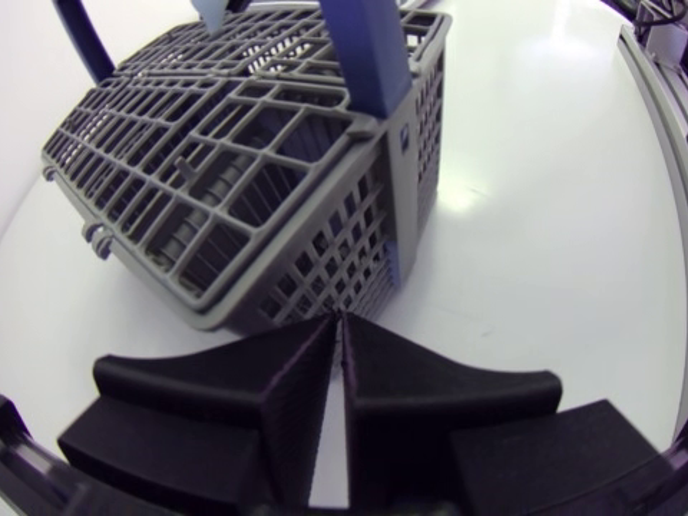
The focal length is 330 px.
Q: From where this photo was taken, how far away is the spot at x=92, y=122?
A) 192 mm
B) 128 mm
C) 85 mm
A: B)
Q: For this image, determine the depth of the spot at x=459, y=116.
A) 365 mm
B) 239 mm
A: B)
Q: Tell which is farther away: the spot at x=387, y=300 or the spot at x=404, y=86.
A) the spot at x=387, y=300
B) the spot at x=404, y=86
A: A)
